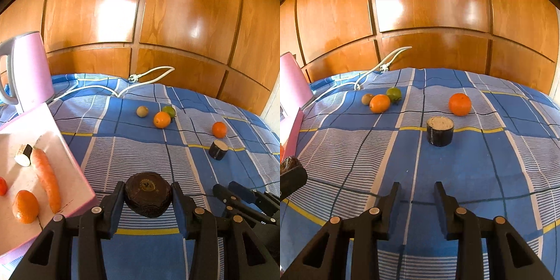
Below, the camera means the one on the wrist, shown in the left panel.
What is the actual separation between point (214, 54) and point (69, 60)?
56.3 cm

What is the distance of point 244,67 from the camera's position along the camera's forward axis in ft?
1.268

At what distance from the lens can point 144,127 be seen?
272mm

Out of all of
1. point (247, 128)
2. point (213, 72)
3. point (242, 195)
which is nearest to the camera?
point (242, 195)

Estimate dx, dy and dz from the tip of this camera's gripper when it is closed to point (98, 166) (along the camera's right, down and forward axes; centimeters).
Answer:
(-6.7, -0.7, 5.6)

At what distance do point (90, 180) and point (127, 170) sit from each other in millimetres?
54

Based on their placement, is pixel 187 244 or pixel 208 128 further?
pixel 208 128

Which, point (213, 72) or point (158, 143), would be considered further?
point (213, 72)

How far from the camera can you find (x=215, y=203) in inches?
5.86

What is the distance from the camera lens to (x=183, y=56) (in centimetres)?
40.2

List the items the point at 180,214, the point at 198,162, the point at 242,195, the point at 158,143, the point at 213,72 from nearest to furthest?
the point at 180,214, the point at 242,195, the point at 198,162, the point at 158,143, the point at 213,72

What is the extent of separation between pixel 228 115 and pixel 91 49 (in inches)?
21.59

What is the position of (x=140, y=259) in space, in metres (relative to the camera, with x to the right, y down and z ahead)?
(-0.002, 0.122, 0.094)

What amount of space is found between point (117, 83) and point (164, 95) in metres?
0.170

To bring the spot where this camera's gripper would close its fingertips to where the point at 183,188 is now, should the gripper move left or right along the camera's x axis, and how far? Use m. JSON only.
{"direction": "right", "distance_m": 0.054}

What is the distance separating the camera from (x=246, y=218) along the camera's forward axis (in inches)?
3.00

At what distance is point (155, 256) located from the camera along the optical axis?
9.8 cm

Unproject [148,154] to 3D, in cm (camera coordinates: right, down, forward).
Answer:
(1.4, 2.4, 21.4)

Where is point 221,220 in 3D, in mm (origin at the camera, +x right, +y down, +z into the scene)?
(52, 51, 61)

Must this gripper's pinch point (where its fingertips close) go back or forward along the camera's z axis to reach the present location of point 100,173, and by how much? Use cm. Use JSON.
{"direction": "forward", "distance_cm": 4.7}

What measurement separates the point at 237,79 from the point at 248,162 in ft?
1.430

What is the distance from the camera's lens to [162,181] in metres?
0.109

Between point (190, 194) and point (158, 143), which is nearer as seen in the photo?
point (190, 194)

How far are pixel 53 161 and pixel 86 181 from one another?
94 mm

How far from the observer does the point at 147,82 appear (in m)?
0.304

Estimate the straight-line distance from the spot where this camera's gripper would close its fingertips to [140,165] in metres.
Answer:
0.067

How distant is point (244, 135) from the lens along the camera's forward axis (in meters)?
0.305
